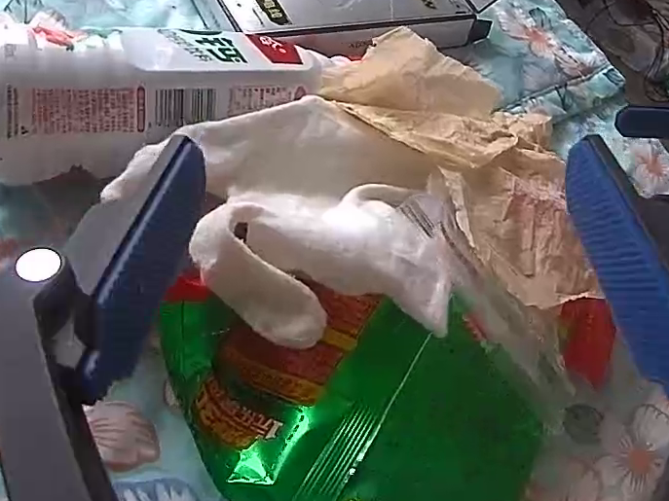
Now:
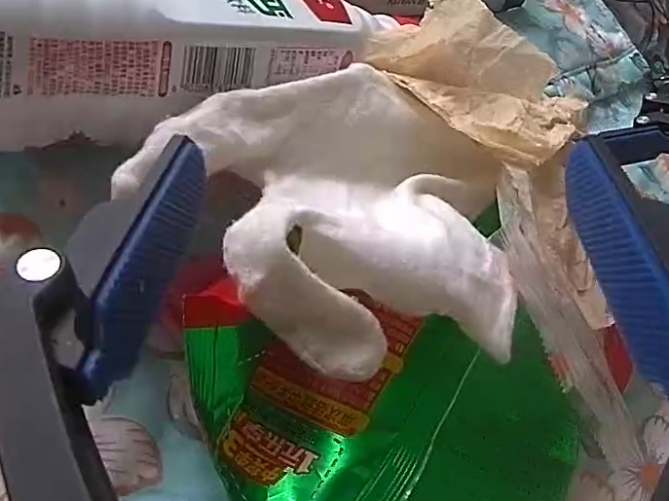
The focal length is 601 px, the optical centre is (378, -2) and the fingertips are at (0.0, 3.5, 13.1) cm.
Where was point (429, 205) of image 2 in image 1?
[371, 207]
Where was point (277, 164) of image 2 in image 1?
[238, 180]
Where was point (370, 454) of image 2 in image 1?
[328, 422]
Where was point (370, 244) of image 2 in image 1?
[303, 231]
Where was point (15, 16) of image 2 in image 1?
[18, 74]
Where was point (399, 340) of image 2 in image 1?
[349, 322]
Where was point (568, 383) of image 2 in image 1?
[510, 356]
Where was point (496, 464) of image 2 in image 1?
[451, 433]
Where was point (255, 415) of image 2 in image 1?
[231, 392]
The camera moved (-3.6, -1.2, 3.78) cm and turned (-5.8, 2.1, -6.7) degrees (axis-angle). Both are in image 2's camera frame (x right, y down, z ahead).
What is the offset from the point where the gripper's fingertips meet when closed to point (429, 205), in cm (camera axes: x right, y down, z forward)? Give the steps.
In image 1: (371, 207)
Lens distortion: small
Corrected for the turn = (371, 207) rotated by (5.8, -2.1, 6.7) degrees = (329, 138)
Shift in x = 329 - 429 = -100 px
Pixels from centre = 329 - 378 = -49 px
Depth = (focal length × move right - pixels from centre × move ahead) / shift = (601 × (-3.6) - (-49) × 3.78) / (-100) = (-2163.6 - (-185.22)) / (-100) = -1978.38 / (-100) = 19.8 cm
Right of the camera ≈ 1.8 cm
Down from the camera ≈ 7.1 cm
From the fingertips = (right, down, depth) - fingertips = (1.8, 7.1, 19.8) - (0.0, 3.5, 13.1) = (1.8, 3.6, 6.7) cm
Would closing now pinch that exact spot? no
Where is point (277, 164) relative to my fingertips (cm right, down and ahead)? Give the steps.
In image 1: (238, 180)
Lens distortion: too large to triangulate
Depth ≈ 18.6 cm
Right of the camera ≈ -3.3 cm
Down from the camera ≈ 5.3 cm
From the fingertips = (right, down, depth) - fingertips = (-3.3, 5.3, 18.6) - (0.0, 3.5, 13.1) = (-3.3, 1.8, 5.5) cm
Would closing now pinch that exact spot? no
